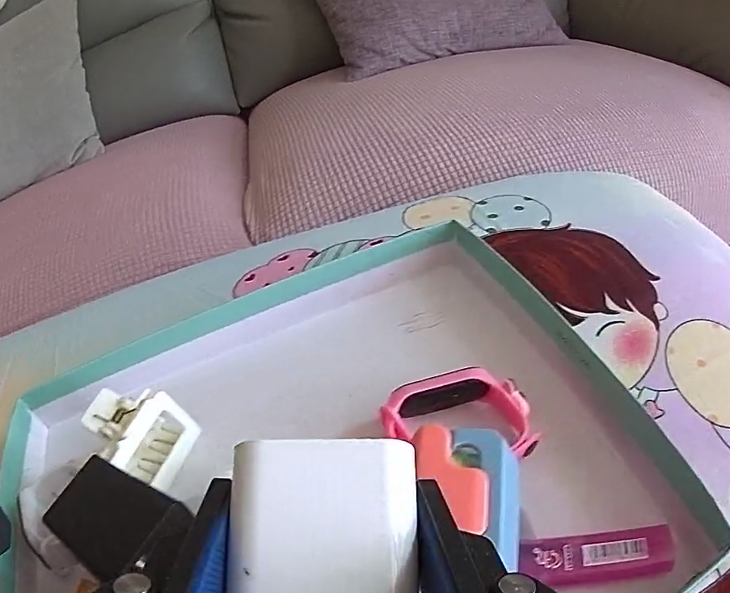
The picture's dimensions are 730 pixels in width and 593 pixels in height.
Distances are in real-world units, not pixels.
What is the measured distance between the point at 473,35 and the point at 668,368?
695mm

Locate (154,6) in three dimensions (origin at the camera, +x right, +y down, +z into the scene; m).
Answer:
(-0.395, -0.593, 0.805)

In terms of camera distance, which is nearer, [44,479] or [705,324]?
[44,479]

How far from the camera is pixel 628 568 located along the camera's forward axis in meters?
0.142

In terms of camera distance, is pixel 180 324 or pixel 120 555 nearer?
pixel 120 555

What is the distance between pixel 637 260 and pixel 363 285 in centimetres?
17.2

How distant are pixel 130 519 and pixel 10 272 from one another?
1.529ft

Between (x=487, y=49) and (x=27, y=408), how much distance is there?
2.645 feet

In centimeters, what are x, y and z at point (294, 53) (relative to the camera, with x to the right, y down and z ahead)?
(-11.6, -44.2, 81.9)

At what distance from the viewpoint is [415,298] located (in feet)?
0.949

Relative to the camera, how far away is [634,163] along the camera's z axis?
1.505 ft

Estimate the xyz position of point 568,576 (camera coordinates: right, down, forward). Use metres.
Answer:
(0.075, 0.096, 0.146)

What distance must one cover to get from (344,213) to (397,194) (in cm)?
5.1

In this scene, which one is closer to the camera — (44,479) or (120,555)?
(120,555)

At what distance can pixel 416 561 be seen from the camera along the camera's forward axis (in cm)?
9.1

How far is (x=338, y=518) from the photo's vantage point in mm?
93

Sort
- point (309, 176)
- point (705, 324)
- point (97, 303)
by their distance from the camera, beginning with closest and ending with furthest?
point (705, 324)
point (97, 303)
point (309, 176)

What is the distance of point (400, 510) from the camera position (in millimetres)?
94

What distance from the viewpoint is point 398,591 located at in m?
0.086

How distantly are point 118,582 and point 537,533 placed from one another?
6.20 inches

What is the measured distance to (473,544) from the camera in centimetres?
8.5

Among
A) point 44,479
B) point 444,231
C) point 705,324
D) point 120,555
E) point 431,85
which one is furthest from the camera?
point 431,85

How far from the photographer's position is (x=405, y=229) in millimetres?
352
